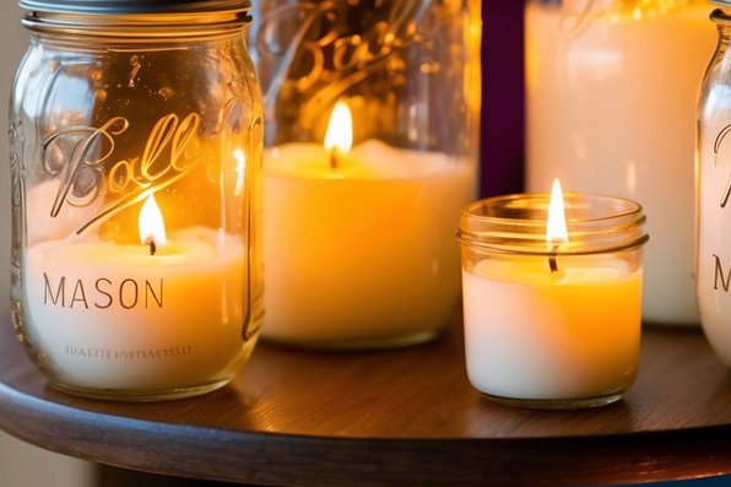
Along whichever side is longest, how long is the white candle wax at 623,124? I need it in inches.
I make the white candle wax at 623,124 about 4.4 inches.
Before I pick it up, is the small glass votive holder at 552,297 wider than 0.9 inches?
yes
Quick one: is the lit candle at 361,238 under 2 inches wide?
no
